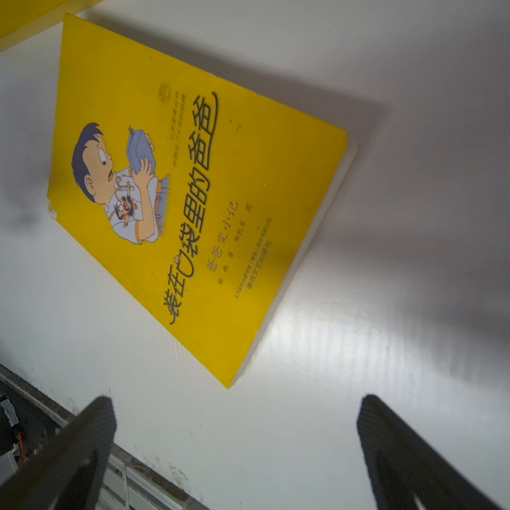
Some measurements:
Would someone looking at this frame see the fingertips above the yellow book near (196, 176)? no
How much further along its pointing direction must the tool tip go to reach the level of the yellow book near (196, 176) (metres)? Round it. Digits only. 0.09
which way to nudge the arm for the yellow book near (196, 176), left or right left
